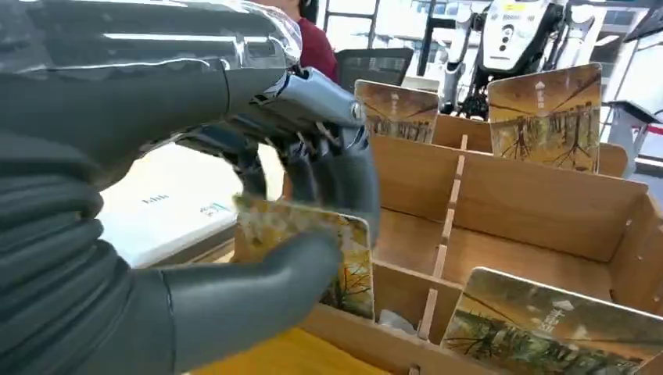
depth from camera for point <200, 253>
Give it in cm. 27.3 centimetres
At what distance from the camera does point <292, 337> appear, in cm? 13.6 centimetres
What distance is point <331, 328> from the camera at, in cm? 13.1 centimetres
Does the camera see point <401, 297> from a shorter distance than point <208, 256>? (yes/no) yes
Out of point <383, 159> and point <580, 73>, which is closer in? point <580, 73>
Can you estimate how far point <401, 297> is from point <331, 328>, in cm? 3.3 centimetres
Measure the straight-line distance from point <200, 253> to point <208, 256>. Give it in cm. 1.0 centimetres
